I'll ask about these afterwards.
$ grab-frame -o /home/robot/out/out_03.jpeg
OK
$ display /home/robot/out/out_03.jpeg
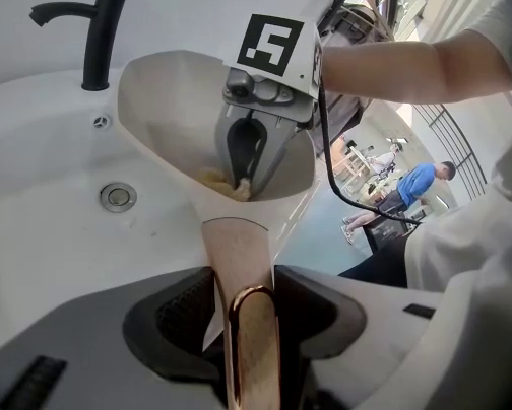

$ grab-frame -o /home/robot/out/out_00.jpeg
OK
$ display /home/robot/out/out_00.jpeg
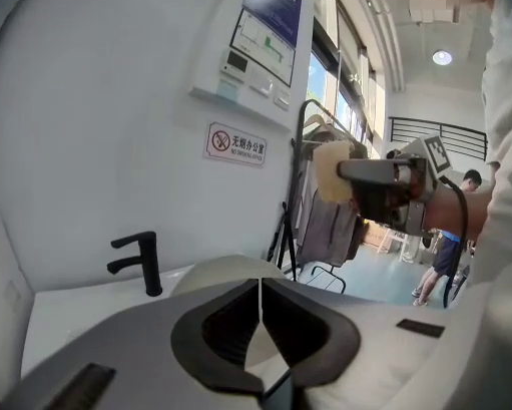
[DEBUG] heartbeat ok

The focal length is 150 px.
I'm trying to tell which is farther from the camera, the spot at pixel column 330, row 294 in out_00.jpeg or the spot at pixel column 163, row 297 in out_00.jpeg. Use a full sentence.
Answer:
Of the spot at pixel column 330, row 294 in out_00.jpeg and the spot at pixel column 163, row 297 in out_00.jpeg, the one sitting further away is the spot at pixel column 163, row 297 in out_00.jpeg.
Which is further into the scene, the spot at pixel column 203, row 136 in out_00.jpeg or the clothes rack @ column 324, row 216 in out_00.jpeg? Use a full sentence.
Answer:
Of the spot at pixel column 203, row 136 in out_00.jpeg and the clothes rack @ column 324, row 216 in out_00.jpeg, the more remote from the camera is the clothes rack @ column 324, row 216 in out_00.jpeg.
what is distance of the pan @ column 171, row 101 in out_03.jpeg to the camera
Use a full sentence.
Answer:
The pan @ column 171, row 101 in out_03.jpeg is at a depth of 8 in.
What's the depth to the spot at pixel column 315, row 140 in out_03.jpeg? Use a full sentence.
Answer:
As far as I can tell, the spot at pixel column 315, row 140 in out_03.jpeg is 28 in from the camera.
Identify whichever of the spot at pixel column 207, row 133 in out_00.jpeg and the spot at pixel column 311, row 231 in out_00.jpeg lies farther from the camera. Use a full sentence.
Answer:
Of the spot at pixel column 207, row 133 in out_00.jpeg and the spot at pixel column 311, row 231 in out_00.jpeg, the camera is farther from the spot at pixel column 311, row 231 in out_00.jpeg.
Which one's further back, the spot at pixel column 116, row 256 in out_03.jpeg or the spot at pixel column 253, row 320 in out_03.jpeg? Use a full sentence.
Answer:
Ranking the spot at pixel column 116, row 256 in out_03.jpeg and the spot at pixel column 253, row 320 in out_03.jpeg by depth, the farther comes out as the spot at pixel column 116, row 256 in out_03.jpeg.
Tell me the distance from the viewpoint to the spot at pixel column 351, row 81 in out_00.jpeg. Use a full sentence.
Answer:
Relative to the camera, the spot at pixel column 351, row 81 in out_00.jpeg sits at a depth of 59 in.
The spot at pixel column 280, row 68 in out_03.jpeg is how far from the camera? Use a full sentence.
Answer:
The estimated depth of the spot at pixel column 280, row 68 in out_03.jpeg from the camera is 4 in.
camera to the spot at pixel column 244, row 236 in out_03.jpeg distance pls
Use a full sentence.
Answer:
Along the camera's viewing axis, the spot at pixel column 244, row 236 in out_03.jpeg is 4 in out.
